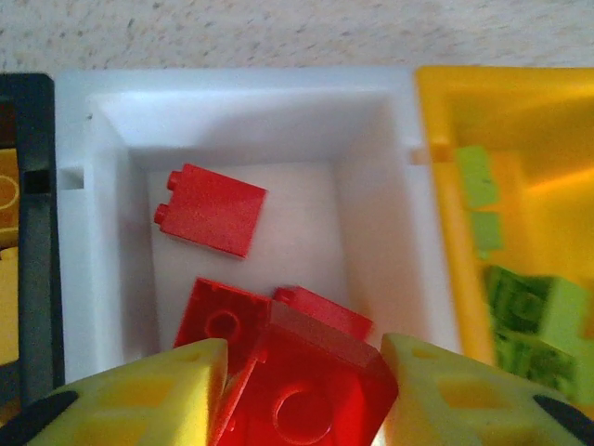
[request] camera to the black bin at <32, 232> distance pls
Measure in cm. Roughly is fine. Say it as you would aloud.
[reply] ten centimetres
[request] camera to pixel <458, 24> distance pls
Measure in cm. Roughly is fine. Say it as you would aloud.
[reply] twenty-four centimetres
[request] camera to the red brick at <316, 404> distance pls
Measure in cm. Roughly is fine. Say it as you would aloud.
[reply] nine centimetres
